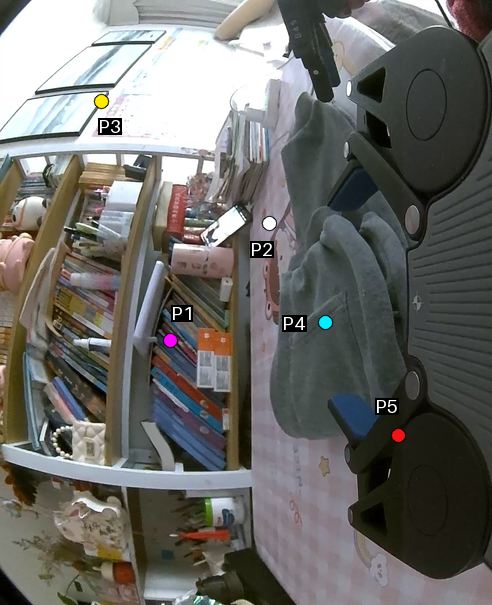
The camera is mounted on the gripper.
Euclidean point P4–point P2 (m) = 0.413
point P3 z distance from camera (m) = 1.172
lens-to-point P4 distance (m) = 0.209
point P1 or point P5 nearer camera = point P5
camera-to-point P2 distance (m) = 0.579
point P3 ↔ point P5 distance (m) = 1.943
